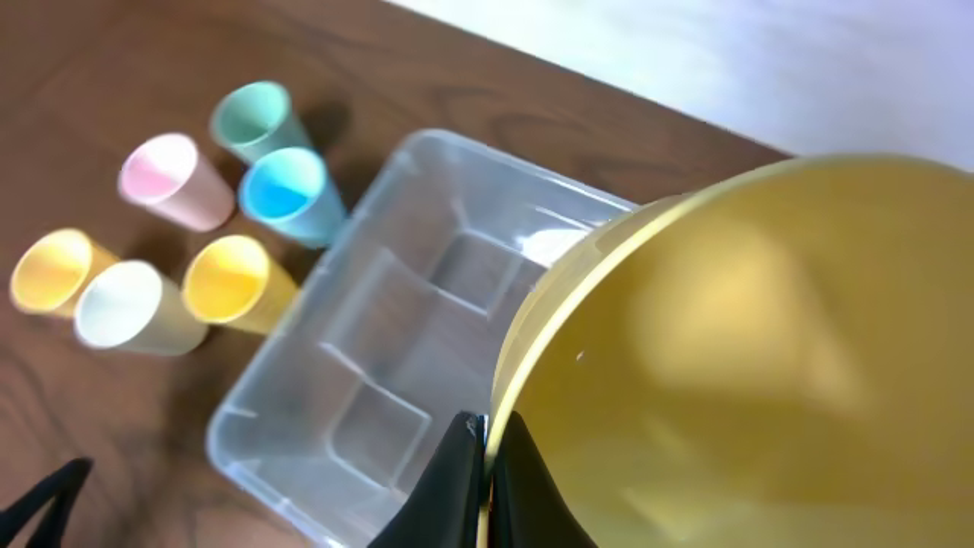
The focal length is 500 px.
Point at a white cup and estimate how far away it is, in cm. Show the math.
Pixel: (133, 318)
Edges: (138, 353), (146, 263)
Size in the image = sqrt((146 - 138)^2 + (353 - 263)^2) = 90 px
Real size: about 7.8 cm
Depth = focal length * real size / size in the image = 500 * 7.8 / 90 = 43.3 cm
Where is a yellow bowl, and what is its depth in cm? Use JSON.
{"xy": [735, 378], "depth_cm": 14.3}
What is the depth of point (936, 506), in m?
0.123
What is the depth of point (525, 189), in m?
0.365
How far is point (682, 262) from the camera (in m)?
0.133
